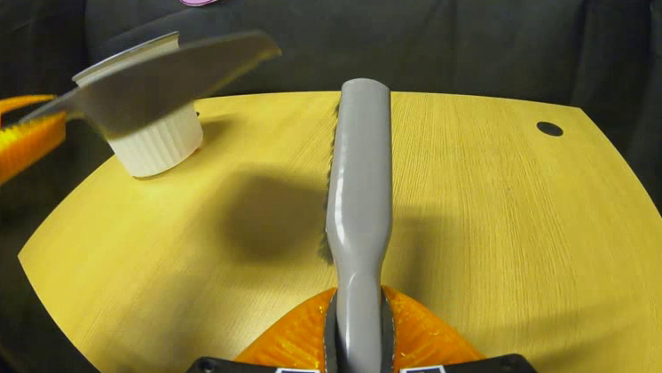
Q1. Who is nearer to the camera, the spot at (x=384, y=223) or the spot at (x=571, y=86)?
A1. the spot at (x=384, y=223)

Q2. Could you check which is nearer to the camera, the spot at (x=581, y=247) or the spot at (x=397, y=338)?
A2. the spot at (x=397, y=338)

Q3. which is nearer, the spot at (x=567, y=74) or the broom at (x=358, y=186)
A3. the broom at (x=358, y=186)

Q4. Please give distance of the broom at (x=358, y=186) from the spot at (x=444, y=119).
A4. about 39.8 cm

